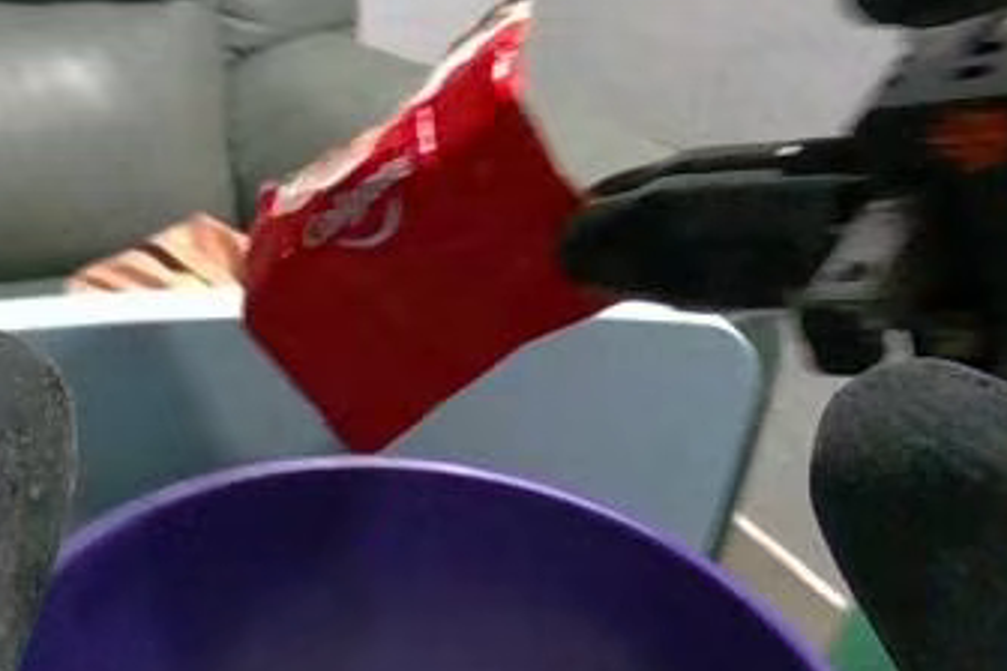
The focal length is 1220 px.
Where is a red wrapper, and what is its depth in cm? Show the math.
Pixel: (400, 262)
Edge pixels: (362, 135), (525, 343)
Span in pixels = √((525 − 362)² + (343 − 135)²) = 264 px
True span ≈ 6.9 cm
Depth = focal length × true span ÷ span in pixels = 1220 × 6.9 ÷ 264 = 31.9 cm
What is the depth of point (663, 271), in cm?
25.9
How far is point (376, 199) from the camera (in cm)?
30.7
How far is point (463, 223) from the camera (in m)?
0.301
